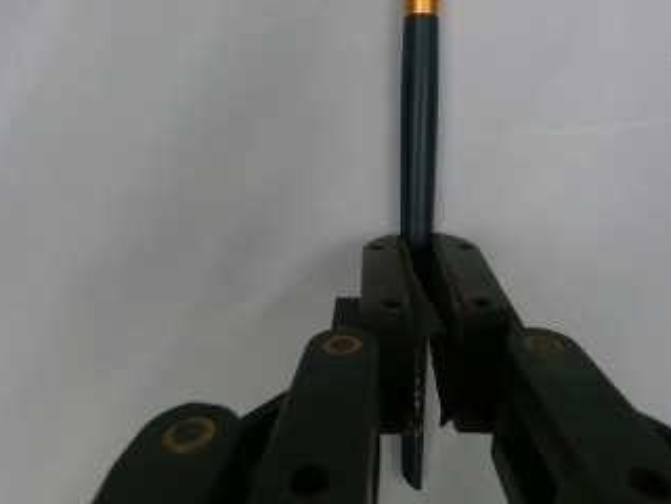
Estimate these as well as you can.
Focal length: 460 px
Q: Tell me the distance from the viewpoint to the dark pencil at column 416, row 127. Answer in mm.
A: It's about 97 mm away.
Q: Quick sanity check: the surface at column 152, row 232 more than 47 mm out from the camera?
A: yes
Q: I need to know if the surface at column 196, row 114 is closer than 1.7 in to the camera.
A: no
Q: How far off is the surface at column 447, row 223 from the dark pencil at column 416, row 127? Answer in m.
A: Just about 0.022 m.
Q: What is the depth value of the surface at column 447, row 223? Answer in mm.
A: Close to 101 mm.
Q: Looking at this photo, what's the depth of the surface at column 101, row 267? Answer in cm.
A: Close to 11.4 cm.
